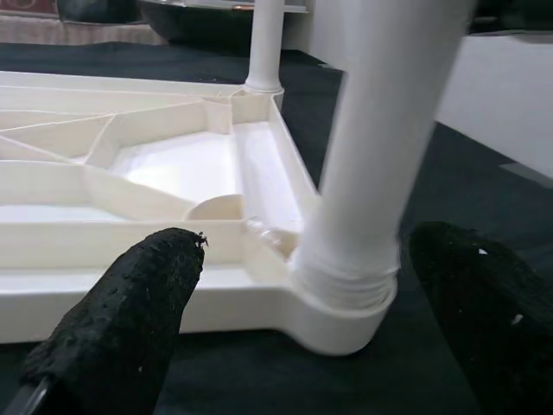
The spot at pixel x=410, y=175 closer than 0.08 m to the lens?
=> No
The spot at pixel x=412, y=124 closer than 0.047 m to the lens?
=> No
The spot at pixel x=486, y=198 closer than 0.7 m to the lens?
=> Yes
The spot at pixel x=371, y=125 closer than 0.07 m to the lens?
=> No
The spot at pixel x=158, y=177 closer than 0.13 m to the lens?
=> No
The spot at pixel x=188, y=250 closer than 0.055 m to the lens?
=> No
